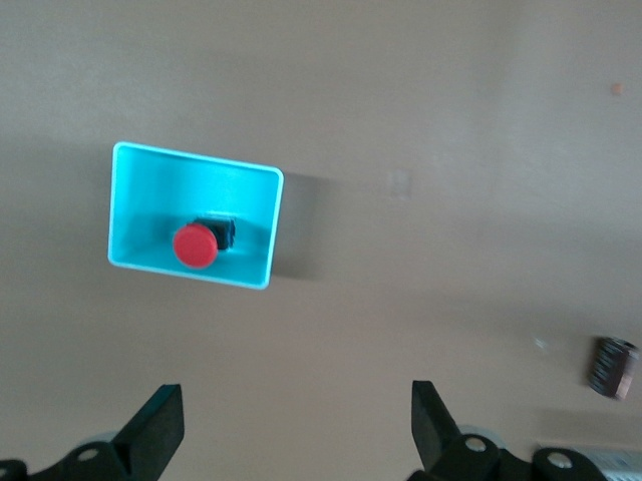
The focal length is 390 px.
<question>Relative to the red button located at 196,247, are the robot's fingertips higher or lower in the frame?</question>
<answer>Lower.</answer>
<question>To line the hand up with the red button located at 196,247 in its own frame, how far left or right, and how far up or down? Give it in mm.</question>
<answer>Left: 101 mm, up: 45 mm.</answer>
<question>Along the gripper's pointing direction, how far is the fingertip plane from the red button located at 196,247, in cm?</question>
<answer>Approximately 17.8 cm.</answer>
